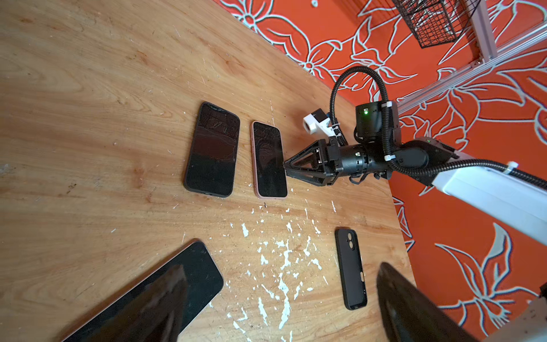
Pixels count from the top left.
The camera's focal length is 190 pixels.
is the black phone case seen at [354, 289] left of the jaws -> no
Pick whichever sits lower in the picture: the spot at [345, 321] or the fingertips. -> the spot at [345, 321]
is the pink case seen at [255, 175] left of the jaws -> yes
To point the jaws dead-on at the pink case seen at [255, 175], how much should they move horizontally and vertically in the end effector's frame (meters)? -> 0.037 meters to the left and 0.087 meters down
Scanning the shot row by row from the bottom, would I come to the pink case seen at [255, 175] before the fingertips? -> no
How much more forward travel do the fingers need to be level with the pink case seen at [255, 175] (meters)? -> about 0.247 meters
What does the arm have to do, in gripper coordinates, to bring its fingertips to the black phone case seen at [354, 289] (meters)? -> 0.171 meters to the right, 0.329 meters down and 0.198 meters forward
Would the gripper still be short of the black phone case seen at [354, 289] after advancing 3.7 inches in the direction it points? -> yes
